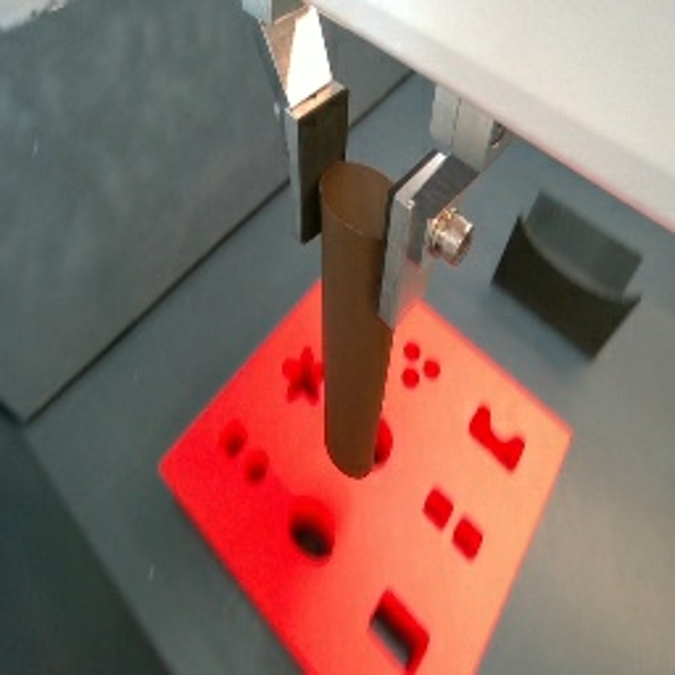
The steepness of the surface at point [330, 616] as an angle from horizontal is 1°.
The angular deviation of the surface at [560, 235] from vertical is 40°.
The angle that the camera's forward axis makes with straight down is 35°.
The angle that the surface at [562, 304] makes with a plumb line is 0°.
